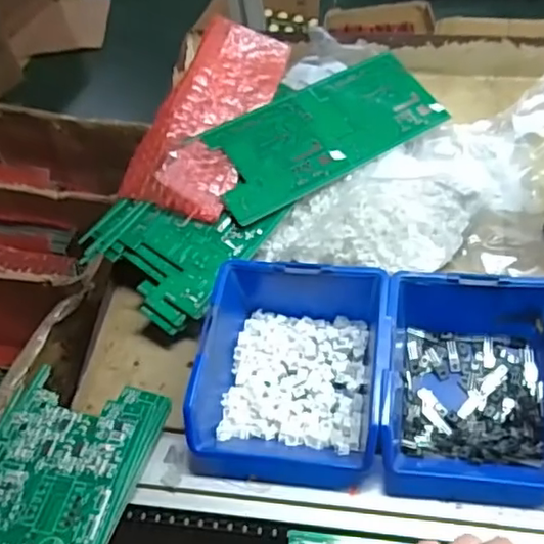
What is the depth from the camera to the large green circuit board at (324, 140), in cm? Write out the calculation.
Edges: (223, 206), (443, 106)
Actual size across the view ≈ 20.8 cm
Size in the image = √((443 - 223)² + (206 - 106)²) = 242 px
Focal length ≈ 610 px
Depth = focal length × actual size / size in the image = 610 × 20.8 / 242 = 52.4 cm
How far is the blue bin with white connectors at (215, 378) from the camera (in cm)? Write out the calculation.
Edges: (285, 263), (285, 484)
Actual size across the view ≈ 14.8 cm
Size in the image = 484 - 263 = 221 px
Depth = focal length × actual size / size in the image = 610 × 14.8 / 221 = 40.9 cm
